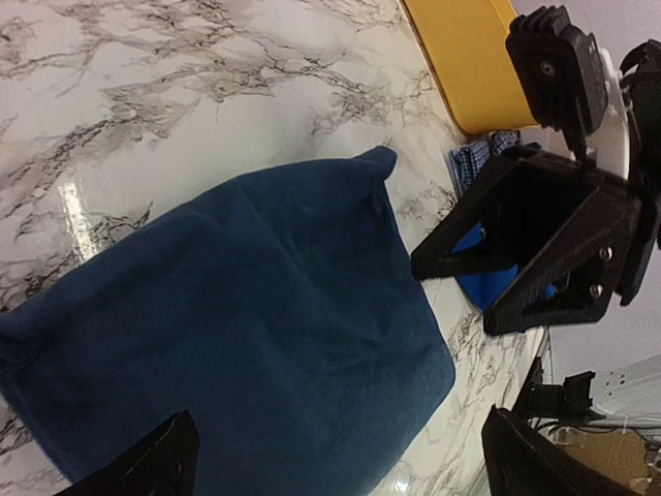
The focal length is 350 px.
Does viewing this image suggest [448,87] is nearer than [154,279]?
No

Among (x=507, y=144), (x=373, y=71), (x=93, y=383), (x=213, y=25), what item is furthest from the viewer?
(x=507, y=144)

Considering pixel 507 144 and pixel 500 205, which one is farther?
pixel 507 144

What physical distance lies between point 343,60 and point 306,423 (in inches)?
11.48

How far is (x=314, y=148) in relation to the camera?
9.73 inches

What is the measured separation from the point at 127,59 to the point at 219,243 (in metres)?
0.128

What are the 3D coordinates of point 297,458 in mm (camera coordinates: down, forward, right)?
(110, 167, -21)

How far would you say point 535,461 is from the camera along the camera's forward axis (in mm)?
62

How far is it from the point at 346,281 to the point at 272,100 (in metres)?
0.134

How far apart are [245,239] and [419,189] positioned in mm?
228

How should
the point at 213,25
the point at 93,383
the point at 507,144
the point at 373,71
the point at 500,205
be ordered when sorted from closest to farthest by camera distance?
the point at 93,383, the point at 500,205, the point at 213,25, the point at 373,71, the point at 507,144

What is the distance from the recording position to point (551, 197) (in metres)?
0.157

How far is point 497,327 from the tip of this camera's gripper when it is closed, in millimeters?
71

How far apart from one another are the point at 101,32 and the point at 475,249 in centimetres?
24.9

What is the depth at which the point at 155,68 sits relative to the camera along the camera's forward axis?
16.6 cm

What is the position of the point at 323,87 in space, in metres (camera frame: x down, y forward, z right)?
(-0.137, 0.263, -0.011)

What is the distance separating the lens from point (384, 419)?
214 millimetres

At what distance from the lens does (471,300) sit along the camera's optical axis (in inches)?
15.34

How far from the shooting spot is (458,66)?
1.257 ft

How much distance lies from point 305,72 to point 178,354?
223 mm

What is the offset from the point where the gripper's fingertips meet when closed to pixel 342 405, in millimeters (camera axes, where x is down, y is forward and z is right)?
(37, 104, 2)

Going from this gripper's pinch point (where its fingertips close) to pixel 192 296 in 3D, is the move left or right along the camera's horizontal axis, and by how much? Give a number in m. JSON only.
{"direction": "left", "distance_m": 0.065}

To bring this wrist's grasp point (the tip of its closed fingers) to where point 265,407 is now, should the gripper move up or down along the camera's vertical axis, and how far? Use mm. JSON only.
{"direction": "down", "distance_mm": 26}

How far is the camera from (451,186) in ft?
1.283

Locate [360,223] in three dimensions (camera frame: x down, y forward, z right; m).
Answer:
(-0.021, 0.230, 0.016)

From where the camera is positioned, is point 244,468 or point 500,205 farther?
point 500,205

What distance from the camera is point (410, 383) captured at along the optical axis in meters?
0.237
